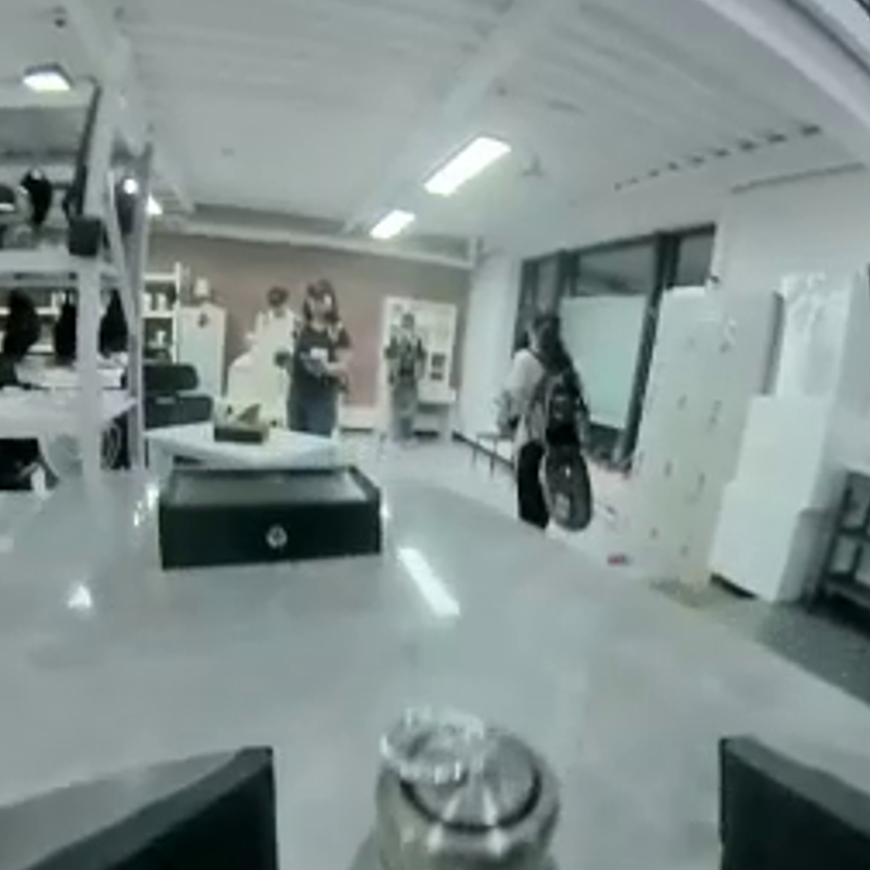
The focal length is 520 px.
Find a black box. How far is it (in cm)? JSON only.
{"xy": [215, 512], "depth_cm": 50.5}
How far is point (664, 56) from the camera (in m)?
2.12
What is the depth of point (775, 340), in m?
2.71
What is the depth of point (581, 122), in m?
3.03
